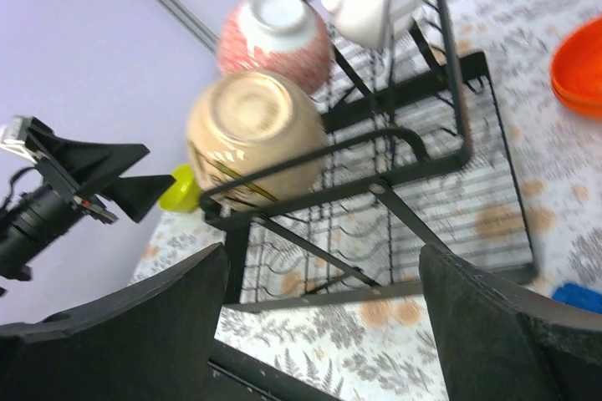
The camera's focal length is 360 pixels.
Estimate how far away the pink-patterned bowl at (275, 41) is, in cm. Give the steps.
Physical size ≈ 9.8 cm
Edges: (224, 27), (331, 53)
Apparent size = √((331 - 224)² + (53 - 27)²) = 110 px
Depth = focal length · physical size / apparent size = 360 · 9.8 / 110 = 32.1 cm
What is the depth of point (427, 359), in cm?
38.3
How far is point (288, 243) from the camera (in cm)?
57.3
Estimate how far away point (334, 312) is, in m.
0.47
